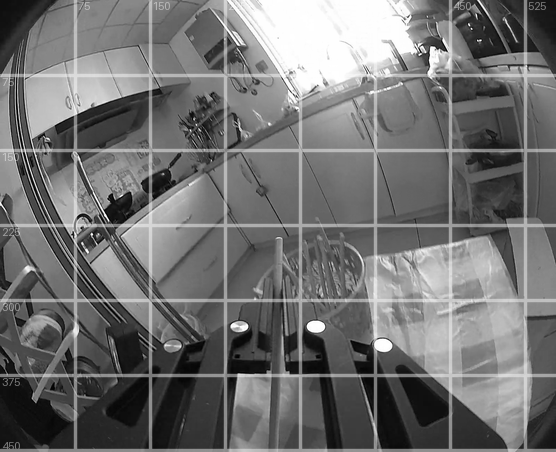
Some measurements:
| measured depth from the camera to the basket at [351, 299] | 17.9 cm |
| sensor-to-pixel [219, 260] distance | 145.4 cm |
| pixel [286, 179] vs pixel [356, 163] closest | pixel [356, 163] |
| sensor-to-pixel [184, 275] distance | 120.0 cm |
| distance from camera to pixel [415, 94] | 66.2 cm |
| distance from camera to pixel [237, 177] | 136.6 cm |
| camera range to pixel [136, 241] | 96.4 cm |
